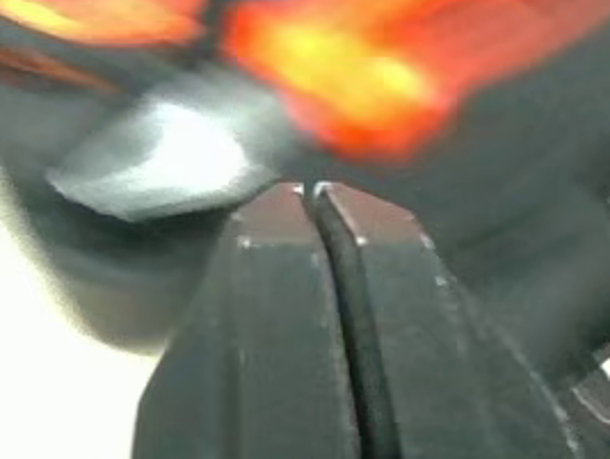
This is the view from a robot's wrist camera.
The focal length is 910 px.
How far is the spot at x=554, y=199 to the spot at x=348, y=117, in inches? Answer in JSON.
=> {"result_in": 1.7}
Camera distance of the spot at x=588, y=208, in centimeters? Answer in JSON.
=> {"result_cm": 18.2}
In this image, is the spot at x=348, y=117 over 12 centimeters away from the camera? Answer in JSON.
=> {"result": true}
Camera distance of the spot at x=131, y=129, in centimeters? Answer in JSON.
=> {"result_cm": 18.7}
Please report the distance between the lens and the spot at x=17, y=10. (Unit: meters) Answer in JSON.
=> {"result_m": 0.206}
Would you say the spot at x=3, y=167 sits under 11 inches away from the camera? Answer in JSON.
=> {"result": true}
